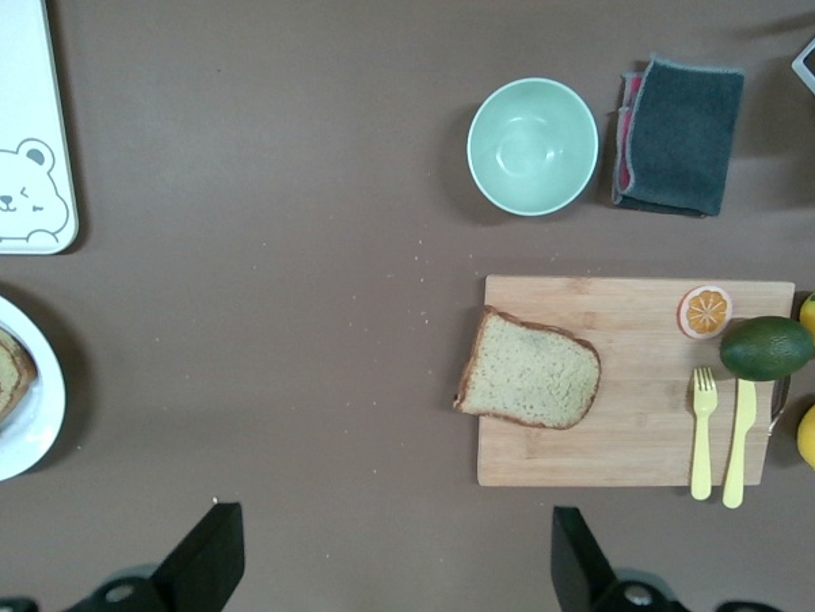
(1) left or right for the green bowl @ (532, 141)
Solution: right
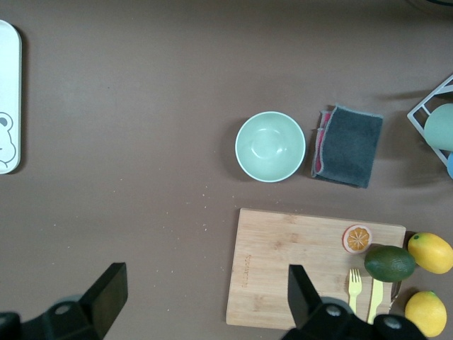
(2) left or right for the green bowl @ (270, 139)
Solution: right
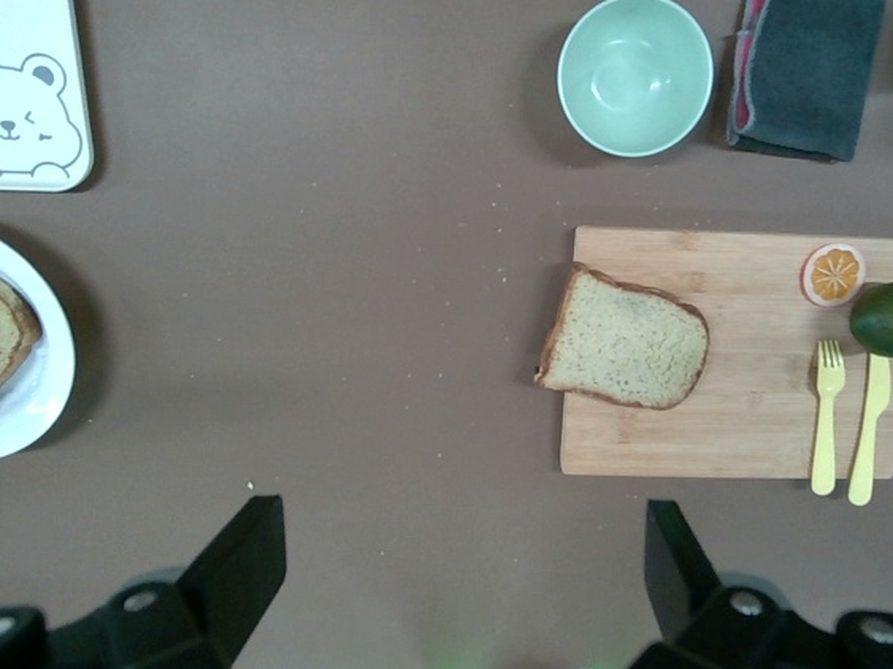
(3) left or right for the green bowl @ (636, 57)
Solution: right
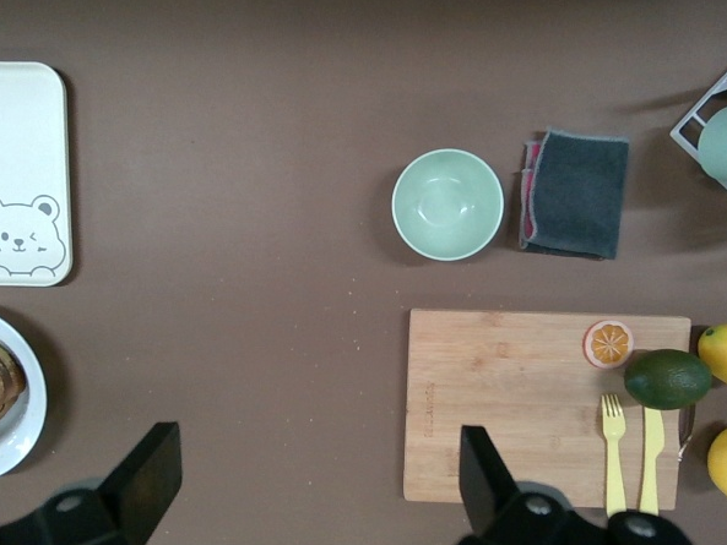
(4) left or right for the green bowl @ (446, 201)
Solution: right
